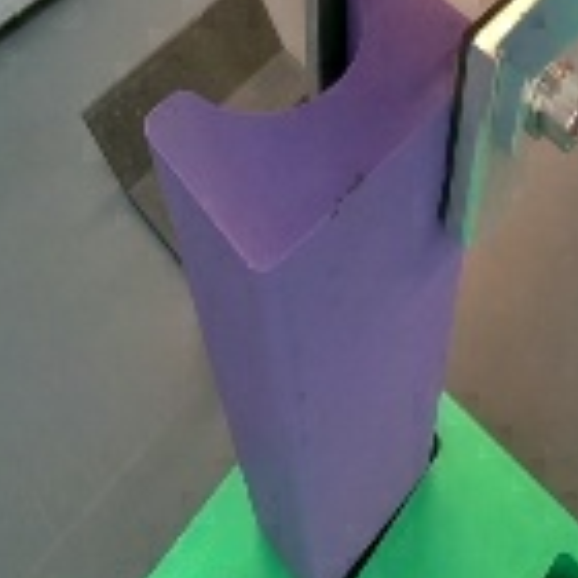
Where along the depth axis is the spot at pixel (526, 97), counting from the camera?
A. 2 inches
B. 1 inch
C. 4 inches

C

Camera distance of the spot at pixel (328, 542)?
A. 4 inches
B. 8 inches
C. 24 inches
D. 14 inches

B

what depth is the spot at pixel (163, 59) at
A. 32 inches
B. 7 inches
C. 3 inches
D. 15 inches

D

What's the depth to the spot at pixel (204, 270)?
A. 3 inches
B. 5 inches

B

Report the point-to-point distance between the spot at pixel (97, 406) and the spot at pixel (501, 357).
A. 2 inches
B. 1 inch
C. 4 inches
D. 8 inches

D

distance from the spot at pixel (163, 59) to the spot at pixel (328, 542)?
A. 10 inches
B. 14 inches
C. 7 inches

A

